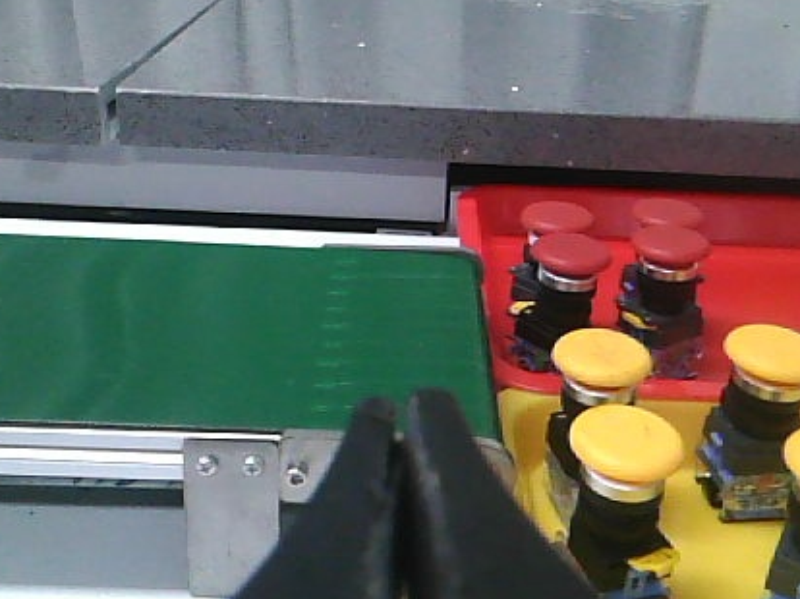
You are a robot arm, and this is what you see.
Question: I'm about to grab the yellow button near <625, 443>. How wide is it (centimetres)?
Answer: 3.6 centimetres

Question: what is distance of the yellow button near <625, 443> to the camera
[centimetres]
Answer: 31.7 centimetres

